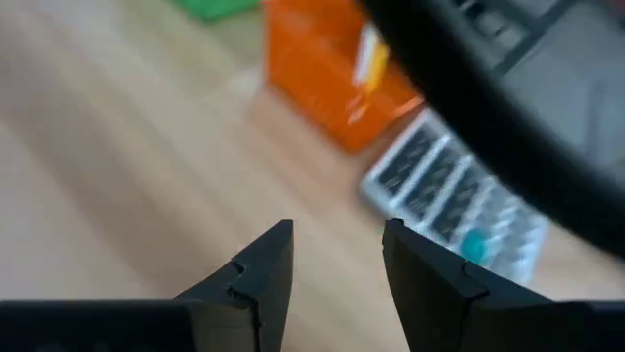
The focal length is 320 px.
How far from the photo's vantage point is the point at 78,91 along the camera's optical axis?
179 mm

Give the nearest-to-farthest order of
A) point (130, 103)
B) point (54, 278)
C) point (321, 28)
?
1. point (54, 278)
2. point (130, 103)
3. point (321, 28)

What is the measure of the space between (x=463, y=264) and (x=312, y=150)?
0.15 m

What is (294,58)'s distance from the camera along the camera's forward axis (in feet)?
0.67

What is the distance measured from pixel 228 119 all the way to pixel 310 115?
0.06 m

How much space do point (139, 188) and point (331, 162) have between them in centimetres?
11.5

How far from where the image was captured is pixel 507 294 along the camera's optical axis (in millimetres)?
60

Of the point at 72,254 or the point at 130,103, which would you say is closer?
the point at 72,254

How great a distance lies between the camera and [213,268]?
151mm

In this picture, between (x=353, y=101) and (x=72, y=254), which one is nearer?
(x=72, y=254)

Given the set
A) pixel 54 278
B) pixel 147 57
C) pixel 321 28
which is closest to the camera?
pixel 54 278

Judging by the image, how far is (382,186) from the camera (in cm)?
20.2

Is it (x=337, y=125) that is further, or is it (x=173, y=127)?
(x=337, y=125)

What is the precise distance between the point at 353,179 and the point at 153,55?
158 millimetres

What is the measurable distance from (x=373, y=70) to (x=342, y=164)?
7.9cm

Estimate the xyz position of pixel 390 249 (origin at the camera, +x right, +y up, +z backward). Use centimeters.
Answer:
(2.4, -2.2, -9.7)

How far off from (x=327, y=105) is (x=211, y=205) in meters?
0.10

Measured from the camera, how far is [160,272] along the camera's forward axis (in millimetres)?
141

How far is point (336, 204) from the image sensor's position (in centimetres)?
19.8

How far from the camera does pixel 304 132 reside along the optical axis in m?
0.22

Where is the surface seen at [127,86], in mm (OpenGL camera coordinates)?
(-111, 54, -193)

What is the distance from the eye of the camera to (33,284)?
12.3 centimetres

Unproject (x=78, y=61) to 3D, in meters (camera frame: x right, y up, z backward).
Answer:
(-0.140, 0.068, -0.190)
